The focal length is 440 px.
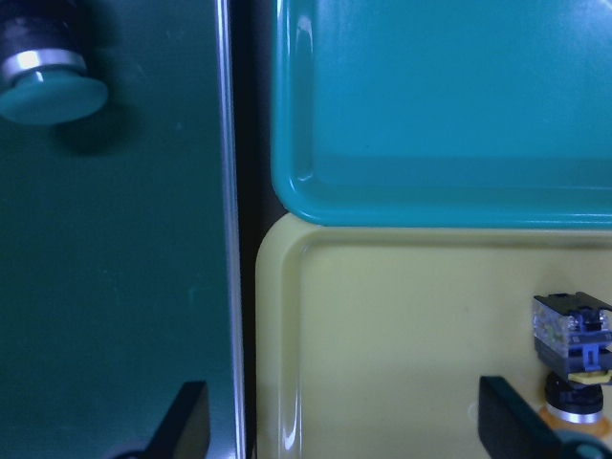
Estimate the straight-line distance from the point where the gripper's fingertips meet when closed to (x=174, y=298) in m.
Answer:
0.086

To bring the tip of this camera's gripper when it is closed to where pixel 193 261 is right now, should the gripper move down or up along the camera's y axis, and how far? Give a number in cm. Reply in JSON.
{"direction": "up", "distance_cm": 4.5}

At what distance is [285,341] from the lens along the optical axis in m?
0.247

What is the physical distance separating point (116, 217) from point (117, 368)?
0.232 feet

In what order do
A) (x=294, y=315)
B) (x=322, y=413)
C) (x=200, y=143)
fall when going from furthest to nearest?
(x=322, y=413), (x=294, y=315), (x=200, y=143)

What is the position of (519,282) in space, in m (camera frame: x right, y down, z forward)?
(0.125, 0.034, 0.264)

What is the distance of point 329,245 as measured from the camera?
0.260 m

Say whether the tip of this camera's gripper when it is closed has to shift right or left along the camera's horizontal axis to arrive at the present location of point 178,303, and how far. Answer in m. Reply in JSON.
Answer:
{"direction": "left", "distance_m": 0.071}

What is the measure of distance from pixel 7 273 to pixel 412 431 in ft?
0.795

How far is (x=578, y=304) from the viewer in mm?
246

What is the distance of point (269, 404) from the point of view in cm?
24.7

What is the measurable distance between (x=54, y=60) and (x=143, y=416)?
0.159 m

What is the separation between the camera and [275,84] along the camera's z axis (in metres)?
0.220

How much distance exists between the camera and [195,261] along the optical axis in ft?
0.641

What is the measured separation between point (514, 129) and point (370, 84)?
0.084 meters

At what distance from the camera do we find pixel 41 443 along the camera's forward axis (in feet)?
0.689

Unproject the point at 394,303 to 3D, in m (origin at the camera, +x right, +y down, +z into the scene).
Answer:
(0.050, 0.046, 0.266)

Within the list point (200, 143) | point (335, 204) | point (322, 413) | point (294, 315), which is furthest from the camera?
point (322, 413)

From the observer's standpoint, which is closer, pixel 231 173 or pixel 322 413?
pixel 231 173

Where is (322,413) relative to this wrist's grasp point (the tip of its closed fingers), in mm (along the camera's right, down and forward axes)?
(-4, 58, 118)

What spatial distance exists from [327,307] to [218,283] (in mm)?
90

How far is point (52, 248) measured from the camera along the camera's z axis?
0.195 m

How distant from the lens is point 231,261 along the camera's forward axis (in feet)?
0.643

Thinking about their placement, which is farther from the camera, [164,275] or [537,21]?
[537,21]

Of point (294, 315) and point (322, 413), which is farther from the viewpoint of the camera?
point (322, 413)

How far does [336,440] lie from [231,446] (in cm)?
9.5

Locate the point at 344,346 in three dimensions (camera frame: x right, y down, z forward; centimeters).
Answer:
(2.0, 7.4, 27.1)
